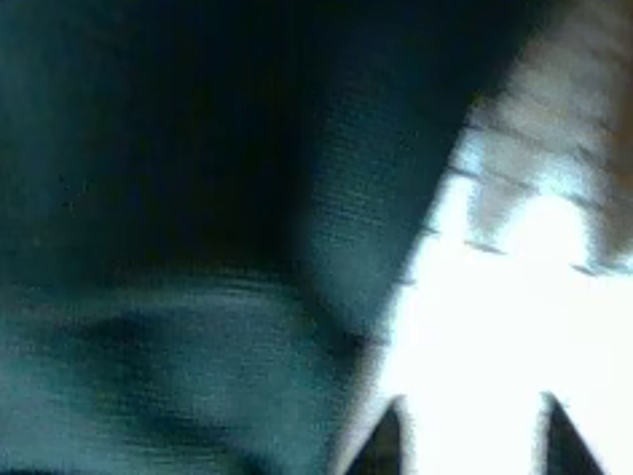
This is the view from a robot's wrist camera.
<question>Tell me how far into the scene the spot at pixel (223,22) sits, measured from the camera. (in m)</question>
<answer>0.095 metres</answer>
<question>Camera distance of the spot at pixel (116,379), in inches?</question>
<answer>5.0 inches</answer>
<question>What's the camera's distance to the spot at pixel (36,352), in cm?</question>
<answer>12.6 centimetres</answer>
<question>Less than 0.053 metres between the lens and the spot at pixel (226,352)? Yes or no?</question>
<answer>No</answer>
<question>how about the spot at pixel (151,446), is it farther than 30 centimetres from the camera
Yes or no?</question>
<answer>No</answer>
